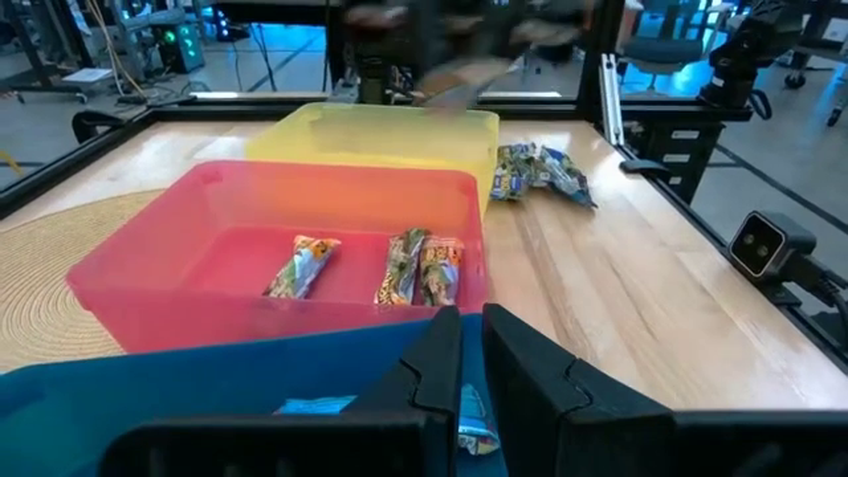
[INFO] the red tray located at <418, 265> distance from viewpoint (mm): 348
[INFO] the red tray located at <418, 265> horizontal side vs hand: left
